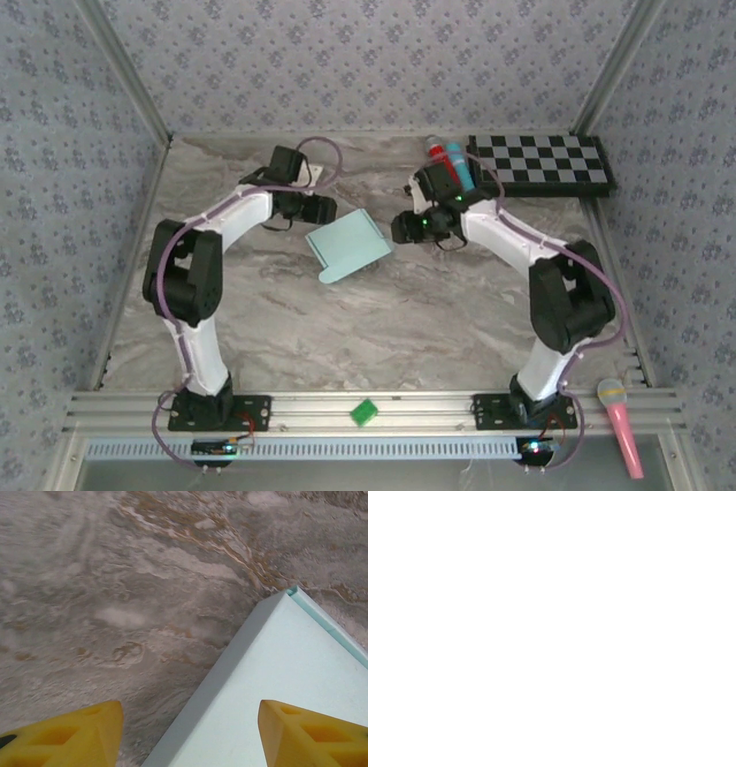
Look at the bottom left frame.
forward distance from fingertips along the approach axis to the box at (276, 681) (inches): 1.6
the box at (276, 681) L/R of the fingertips: right
